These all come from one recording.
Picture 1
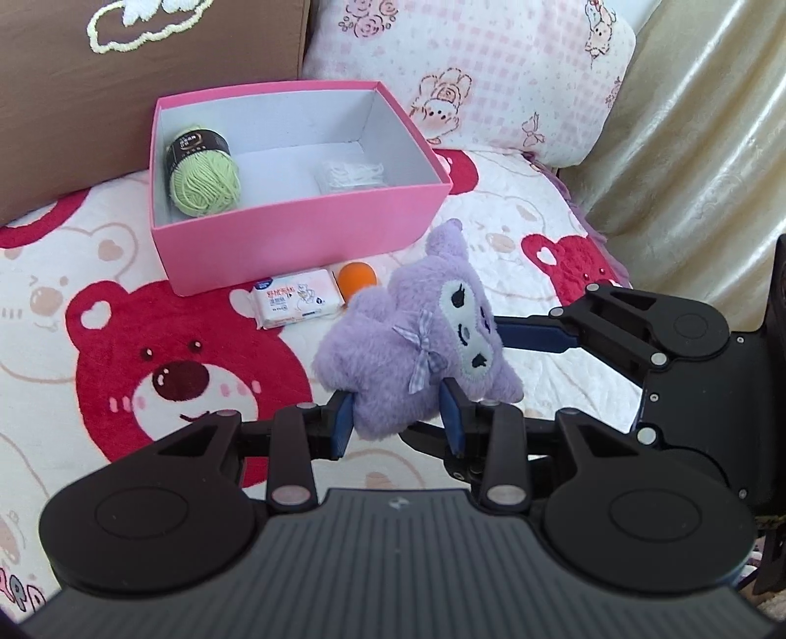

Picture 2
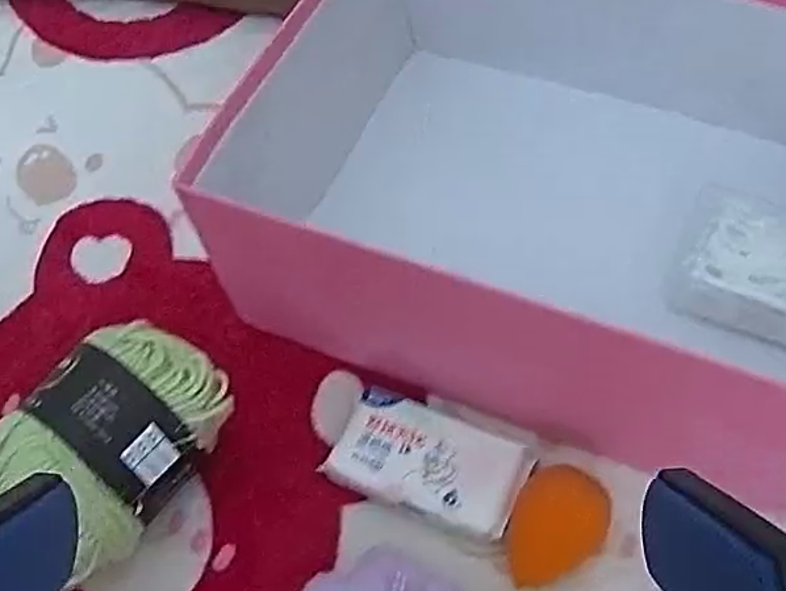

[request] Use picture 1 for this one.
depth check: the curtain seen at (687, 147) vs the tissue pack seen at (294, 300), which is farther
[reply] the curtain
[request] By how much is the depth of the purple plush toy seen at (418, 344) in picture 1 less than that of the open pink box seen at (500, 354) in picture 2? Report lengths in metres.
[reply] 0.225 meters
